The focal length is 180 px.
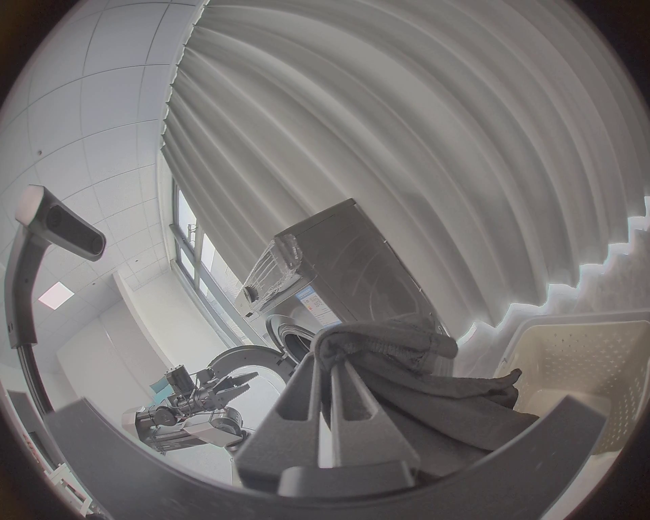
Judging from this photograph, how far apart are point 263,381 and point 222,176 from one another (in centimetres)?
119.8

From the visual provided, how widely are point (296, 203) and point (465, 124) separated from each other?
0.815m

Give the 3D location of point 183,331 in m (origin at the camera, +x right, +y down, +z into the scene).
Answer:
(-2.929, 1.477, 2.862)

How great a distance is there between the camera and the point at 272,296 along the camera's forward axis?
467 mm

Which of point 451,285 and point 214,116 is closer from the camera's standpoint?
point 451,285

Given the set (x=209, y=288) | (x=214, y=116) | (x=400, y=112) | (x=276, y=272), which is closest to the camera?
(x=276, y=272)

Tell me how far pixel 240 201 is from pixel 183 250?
2.425m

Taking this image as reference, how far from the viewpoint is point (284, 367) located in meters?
0.682

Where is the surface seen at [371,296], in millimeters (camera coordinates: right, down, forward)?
(124, 97, 455)

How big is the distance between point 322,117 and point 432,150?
1.463ft

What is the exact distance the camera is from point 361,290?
1.451ft

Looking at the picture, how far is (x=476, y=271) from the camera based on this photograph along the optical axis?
530 millimetres

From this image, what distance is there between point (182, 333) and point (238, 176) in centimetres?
365.6

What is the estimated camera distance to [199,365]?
2.722 m

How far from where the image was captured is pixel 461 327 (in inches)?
25.92

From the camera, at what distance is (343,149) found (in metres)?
0.620

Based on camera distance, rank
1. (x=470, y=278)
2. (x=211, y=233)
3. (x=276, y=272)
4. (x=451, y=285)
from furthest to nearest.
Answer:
(x=211, y=233) → (x=451, y=285) → (x=470, y=278) → (x=276, y=272)

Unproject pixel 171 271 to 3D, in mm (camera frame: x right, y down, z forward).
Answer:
(-3507, 269, 3217)

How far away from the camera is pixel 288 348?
2.205 feet

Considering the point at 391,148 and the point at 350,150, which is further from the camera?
the point at 350,150

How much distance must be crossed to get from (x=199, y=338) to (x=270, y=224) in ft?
11.686

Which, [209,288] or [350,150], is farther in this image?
[209,288]

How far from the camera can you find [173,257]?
3140 millimetres
